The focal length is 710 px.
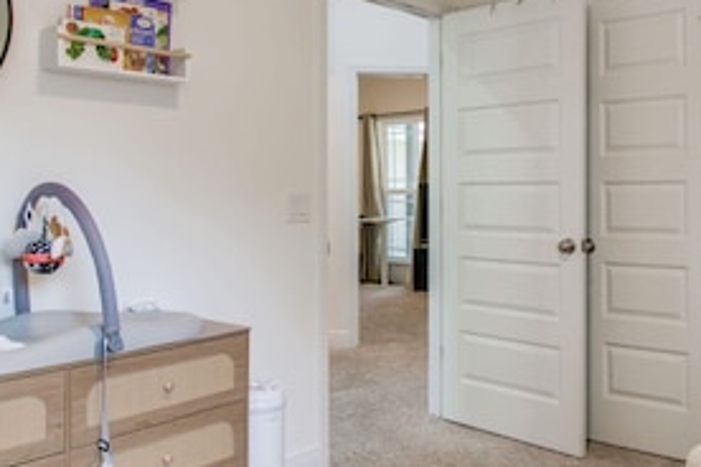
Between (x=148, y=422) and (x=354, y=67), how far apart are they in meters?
3.90

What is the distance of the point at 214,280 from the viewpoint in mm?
2779

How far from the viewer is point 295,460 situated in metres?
3.04

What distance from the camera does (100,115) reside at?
8.10 ft

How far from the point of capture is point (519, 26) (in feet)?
10.8

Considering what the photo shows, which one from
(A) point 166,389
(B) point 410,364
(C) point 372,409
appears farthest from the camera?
(B) point 410,364

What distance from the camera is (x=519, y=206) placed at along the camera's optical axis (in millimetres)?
3341

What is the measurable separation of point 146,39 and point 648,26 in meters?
2.13

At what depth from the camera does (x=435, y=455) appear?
3260 millimetres

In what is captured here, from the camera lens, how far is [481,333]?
11.7ft

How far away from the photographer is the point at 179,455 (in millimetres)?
2186

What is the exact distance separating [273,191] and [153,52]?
732 mm

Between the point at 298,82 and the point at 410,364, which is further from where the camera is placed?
the point at 410,364

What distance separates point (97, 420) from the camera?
201 cm

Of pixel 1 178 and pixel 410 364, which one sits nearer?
pixel 1 178

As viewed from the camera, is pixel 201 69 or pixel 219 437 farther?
pixel 201 69

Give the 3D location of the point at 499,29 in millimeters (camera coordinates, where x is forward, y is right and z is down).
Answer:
(3379, 750, -1014)

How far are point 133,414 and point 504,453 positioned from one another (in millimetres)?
1827

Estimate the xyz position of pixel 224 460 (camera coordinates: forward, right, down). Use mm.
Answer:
(2291, -361, 692)

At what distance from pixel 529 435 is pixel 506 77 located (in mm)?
1735

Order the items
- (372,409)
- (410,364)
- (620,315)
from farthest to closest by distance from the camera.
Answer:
1. (410,364)
2. (372,409)
3. (620,315)

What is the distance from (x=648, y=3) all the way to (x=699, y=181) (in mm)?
851

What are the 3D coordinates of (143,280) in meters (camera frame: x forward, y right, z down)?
(2.58, -0.68, 0.15)
